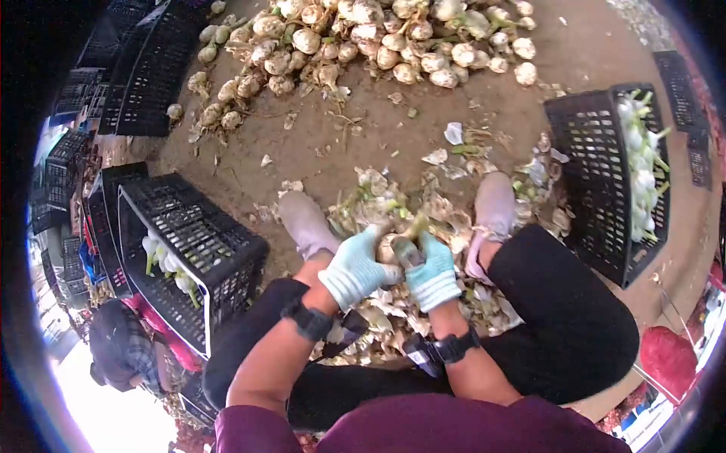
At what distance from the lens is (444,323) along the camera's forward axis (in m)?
0.261

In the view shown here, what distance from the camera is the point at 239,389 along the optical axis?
0.186 meters

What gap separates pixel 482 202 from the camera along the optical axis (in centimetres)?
45.4

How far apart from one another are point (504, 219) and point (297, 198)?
43.2cm

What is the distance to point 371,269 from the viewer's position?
260 mm

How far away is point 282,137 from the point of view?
1.501 ft

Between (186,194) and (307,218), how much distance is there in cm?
39.7

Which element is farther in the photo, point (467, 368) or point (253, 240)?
point (253, 240)

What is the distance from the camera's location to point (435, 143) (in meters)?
0.450

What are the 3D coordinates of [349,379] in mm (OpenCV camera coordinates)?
(-86, 364, 495)

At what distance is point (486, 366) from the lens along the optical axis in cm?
23.4

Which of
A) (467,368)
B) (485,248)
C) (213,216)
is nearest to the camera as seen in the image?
(467,368)

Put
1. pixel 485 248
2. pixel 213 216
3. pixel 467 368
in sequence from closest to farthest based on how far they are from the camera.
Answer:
pixel 467 368 → pixel 485 248 → pixel 213 216

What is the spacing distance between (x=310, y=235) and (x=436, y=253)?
275 millimetres

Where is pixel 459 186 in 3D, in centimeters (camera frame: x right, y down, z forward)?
(15.9, -10.0, 47.2)

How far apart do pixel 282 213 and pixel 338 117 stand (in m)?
0.235

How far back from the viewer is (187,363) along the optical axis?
2.227 feet

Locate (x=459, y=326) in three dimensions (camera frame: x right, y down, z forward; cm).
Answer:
(9.2, 11.3, 25.8)

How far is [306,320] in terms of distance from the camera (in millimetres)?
231

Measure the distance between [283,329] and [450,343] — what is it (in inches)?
7.79

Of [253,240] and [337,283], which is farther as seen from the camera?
[253,240]

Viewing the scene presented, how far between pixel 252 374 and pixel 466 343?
0.255 metres
